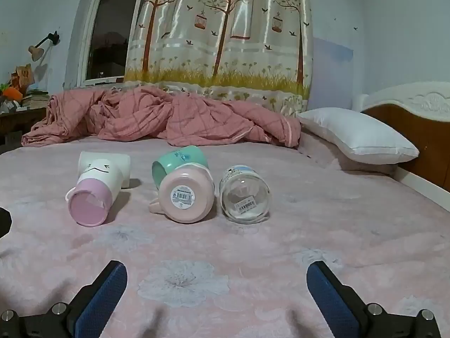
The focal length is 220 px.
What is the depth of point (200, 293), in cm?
18.2
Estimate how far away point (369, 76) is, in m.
1.039
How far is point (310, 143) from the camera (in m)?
1.042
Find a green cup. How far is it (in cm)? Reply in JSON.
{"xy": [190, 154], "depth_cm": 41.8}
